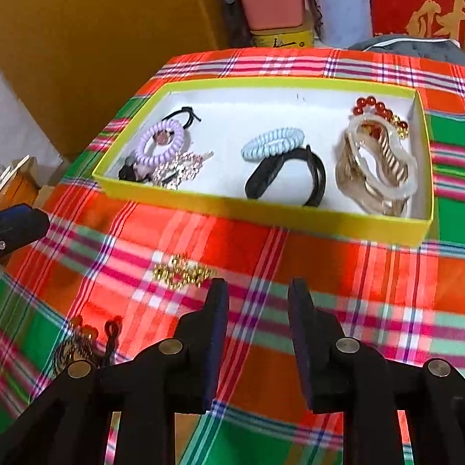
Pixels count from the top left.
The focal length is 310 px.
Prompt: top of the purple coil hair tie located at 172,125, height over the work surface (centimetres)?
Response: approximately 2.5 centimetres

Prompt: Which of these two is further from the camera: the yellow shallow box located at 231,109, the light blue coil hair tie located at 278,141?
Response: the yellow shallow box

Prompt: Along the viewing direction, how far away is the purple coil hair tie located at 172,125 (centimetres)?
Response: approximately 29.2 centimetres

